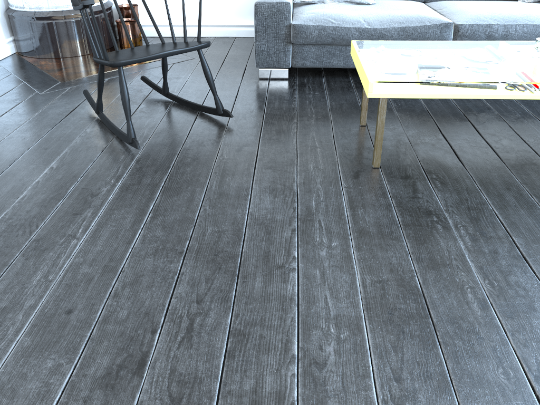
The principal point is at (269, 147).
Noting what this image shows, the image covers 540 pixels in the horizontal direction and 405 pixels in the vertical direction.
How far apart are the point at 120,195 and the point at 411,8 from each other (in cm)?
222

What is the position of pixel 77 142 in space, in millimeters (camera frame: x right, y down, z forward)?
(-895, -21, 2157)

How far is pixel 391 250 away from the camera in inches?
57.0

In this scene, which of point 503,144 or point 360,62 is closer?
point 360,62

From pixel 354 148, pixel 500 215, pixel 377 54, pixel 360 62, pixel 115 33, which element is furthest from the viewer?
pixel 377 54

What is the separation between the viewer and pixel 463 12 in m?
2.89

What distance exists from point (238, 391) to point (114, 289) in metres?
0.48

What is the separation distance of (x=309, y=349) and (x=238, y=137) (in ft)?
3.98

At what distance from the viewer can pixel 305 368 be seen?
108cm

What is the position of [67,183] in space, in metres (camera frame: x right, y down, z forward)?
(-0.80, 0.14, 1.83)

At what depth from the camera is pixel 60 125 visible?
2.33 m

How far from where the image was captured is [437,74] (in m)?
9.81

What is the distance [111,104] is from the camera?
2.59m

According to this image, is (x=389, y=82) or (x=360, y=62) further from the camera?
(x=389, y=82)

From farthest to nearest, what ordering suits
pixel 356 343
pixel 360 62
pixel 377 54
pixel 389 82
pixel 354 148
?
1. pixel 377 54
2. pixel 389 82
3. pixel 354 148
4. pixel 360 62
5. pixel 356 343

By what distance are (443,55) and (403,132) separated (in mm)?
8525

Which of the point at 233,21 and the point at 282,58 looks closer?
the point at 282,58

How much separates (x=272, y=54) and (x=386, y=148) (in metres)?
1.10

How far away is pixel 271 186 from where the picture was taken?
1.80 metres

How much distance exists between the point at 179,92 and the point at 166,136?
1.99ft

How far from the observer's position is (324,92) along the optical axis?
2.73 meters

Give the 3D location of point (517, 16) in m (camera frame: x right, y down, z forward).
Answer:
(1.47, -0.77, 2.75)

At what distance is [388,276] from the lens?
1345 millimetres
